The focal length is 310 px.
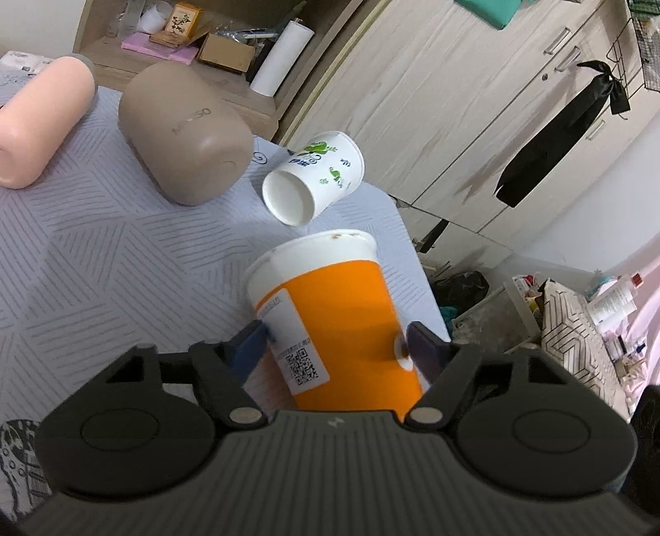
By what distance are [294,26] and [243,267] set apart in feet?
1.787

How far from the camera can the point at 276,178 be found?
0.241m

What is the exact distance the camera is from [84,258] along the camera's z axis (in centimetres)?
14.0

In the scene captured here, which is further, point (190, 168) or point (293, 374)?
point (190, 168)

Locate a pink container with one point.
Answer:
[37, 123]

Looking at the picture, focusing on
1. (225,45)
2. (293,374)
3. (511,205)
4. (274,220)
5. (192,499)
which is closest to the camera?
(192,499)

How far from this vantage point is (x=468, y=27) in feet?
1.372

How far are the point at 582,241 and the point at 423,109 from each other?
37.43 inches

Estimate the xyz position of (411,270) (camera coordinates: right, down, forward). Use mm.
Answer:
(88, 17, 344)

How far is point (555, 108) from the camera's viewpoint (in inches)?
23.11

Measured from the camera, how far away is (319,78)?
0.504 metres

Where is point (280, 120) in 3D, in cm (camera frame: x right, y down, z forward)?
(-11.4, -29.0, 61.1)

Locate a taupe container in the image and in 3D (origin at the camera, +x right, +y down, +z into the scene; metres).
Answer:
(185, 131), at (-0.090, -0.076, 0.162)

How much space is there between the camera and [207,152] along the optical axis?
171 mm

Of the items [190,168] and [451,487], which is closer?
[451,487]

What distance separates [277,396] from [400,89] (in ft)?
1.853

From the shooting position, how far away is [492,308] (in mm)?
936

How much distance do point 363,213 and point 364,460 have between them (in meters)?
0.319

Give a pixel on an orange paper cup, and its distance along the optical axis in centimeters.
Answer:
[338, 313], 13.1 centimeters

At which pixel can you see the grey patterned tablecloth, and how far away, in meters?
[102,255], 0.149 meters

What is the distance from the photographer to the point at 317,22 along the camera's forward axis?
0.517 meters
